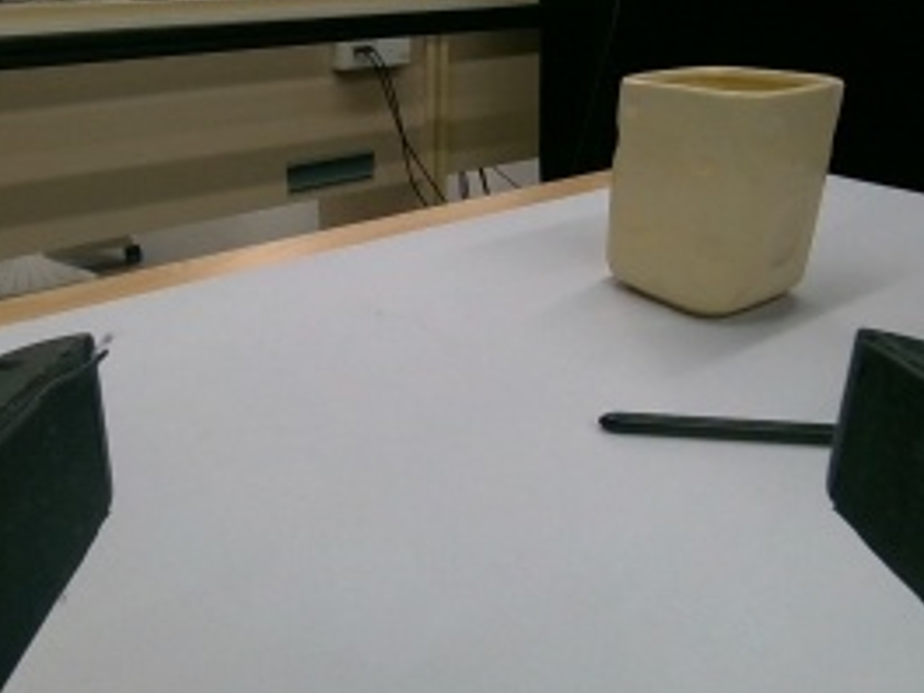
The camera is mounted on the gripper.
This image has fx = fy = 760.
The physical width of the cup comes out to 10 cm.
The photo places the cup at a depth of 33 cm.
